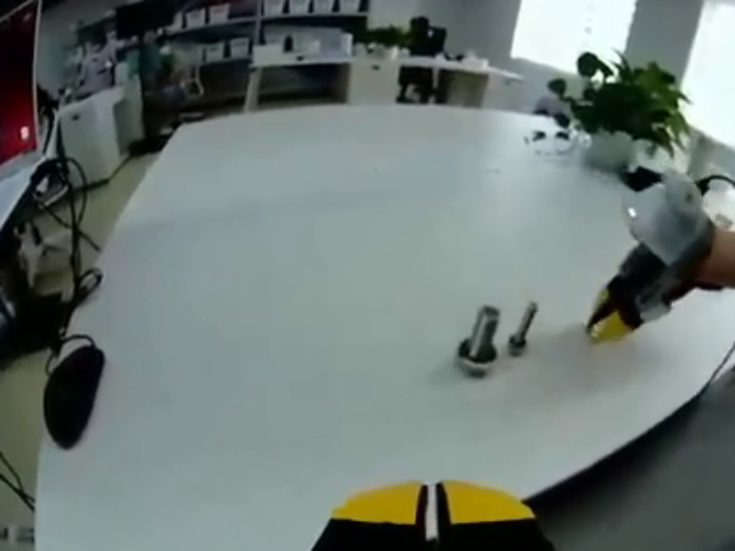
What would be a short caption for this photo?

Grippers and bolts on a white table

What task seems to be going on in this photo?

Grippers appear to be about to pick up or sort metal bolts on a table.

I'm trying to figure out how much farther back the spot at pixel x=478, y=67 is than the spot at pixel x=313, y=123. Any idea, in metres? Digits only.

2.018

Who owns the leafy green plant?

The photo doesn't show who owns the plant, so I can't tell.

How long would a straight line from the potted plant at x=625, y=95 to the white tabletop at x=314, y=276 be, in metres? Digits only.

0.917

